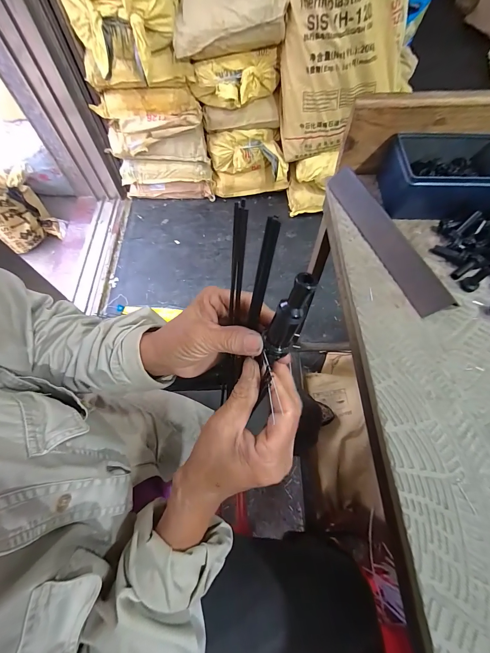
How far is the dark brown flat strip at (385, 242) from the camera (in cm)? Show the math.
Endpoints: (334, 176), (439, 311)
Real span ≈ 22.0 cm
Span in the image = √((439 − 334)² + (311 − 176)²) = 171 px
Focal length ≈ 280 px
Distance = focal length × real span ÷ span in the image = 280 × 22.0 ÷ 171 = 36.0 cm
